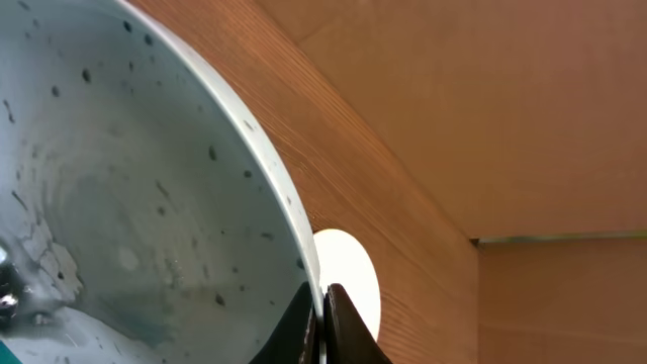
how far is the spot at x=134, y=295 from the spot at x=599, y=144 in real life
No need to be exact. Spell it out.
Sixty-four centimetres.
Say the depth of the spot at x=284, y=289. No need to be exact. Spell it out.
Ten centimetres.
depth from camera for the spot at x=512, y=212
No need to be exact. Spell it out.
Seventy-one centimetres.
